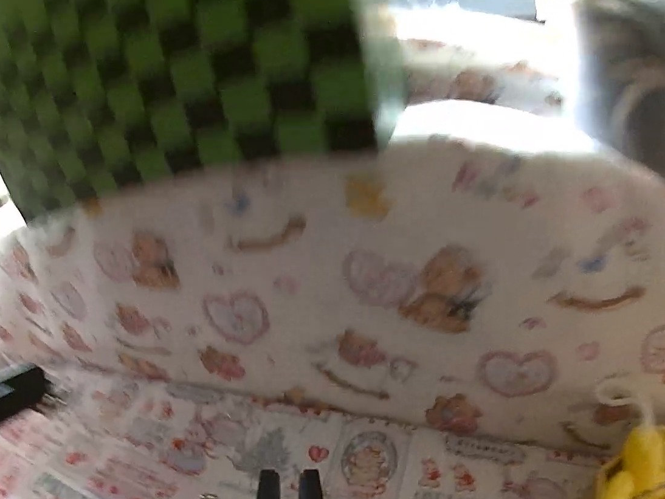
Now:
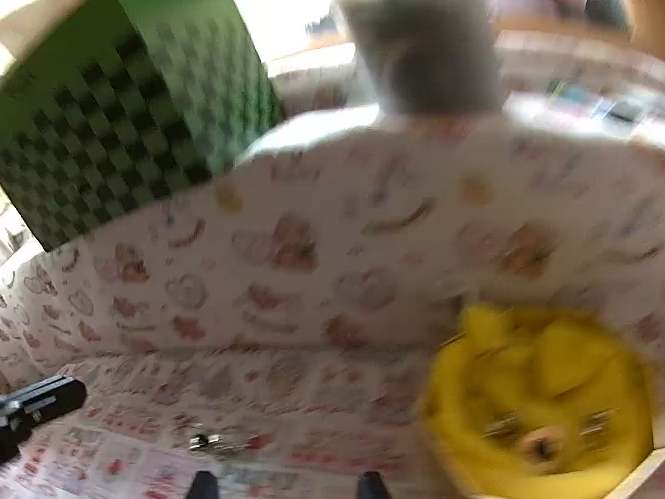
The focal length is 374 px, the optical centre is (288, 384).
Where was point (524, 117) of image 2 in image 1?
out of view
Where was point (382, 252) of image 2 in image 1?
[561, 334]
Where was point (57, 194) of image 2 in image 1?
[55, 132]
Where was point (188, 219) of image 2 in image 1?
[276, 211]
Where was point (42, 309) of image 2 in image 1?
[17, 296]
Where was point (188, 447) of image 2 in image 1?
out of view
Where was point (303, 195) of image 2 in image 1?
[495, 225]
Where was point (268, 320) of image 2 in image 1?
[354, 380]
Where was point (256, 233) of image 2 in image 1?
[392, 261]
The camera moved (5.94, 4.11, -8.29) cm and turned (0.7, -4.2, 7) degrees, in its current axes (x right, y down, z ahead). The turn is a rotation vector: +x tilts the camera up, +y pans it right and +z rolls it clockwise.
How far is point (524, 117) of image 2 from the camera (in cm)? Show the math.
In image 1: out of view, so can't triangulate
Depth by eye ~ 11.5 cm
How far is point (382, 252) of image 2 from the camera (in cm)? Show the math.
In image 1: (561, 334)
Lens distortion: too large to triangulate
Depth by eye ~ 19.0 cm
